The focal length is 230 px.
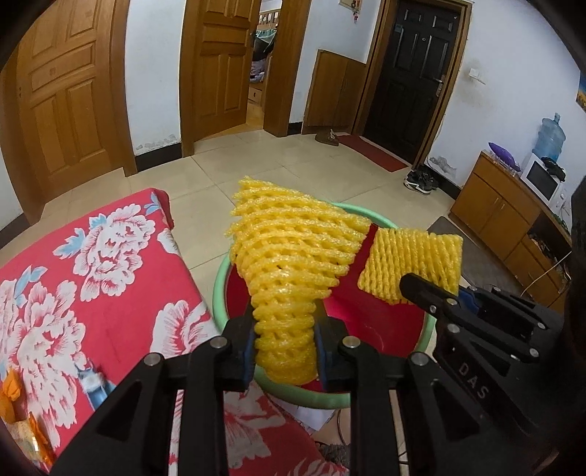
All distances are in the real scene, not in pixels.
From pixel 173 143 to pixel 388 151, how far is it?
6.881 feet

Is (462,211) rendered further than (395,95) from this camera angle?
No

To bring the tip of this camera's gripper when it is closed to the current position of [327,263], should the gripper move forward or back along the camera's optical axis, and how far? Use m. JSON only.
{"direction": "back", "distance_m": 0.027}

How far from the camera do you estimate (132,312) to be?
0.149 metres

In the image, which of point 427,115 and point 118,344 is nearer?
point 118,344

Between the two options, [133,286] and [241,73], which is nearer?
[133,286]

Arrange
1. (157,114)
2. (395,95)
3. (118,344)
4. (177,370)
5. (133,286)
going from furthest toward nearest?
(395,95), (157,114), (133,286), (118,344), (177,370)

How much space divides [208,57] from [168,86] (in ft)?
1.723

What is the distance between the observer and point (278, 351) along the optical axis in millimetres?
83

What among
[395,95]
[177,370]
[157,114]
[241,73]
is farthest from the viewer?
[395,95]

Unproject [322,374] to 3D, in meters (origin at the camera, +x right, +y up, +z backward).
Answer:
(0.011, -0.047, -0.069)

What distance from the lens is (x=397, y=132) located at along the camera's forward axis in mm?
2022

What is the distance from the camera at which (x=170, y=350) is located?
0.137 meters

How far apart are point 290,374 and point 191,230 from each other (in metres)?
1.004

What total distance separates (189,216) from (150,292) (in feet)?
3.132

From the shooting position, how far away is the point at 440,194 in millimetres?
1686

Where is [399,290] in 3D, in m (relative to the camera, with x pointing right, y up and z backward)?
(0.081, -0.036, -0.152)

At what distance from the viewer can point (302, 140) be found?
6.289ft

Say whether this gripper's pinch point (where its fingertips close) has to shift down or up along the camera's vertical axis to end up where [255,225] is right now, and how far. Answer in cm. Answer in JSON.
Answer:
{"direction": "up", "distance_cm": 4.3}

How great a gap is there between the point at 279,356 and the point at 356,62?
2.529 meters

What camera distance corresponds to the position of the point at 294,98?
170.3 cm

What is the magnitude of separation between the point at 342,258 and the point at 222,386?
0.076 metres

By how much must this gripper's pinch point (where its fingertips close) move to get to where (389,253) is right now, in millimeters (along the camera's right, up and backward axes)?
(79, 26, -35)

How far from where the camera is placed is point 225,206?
1.117 m

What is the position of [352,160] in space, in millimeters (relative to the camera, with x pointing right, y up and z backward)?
(524, 690, -1764)

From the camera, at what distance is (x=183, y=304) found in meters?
0.166

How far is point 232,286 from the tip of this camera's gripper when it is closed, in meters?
0.129
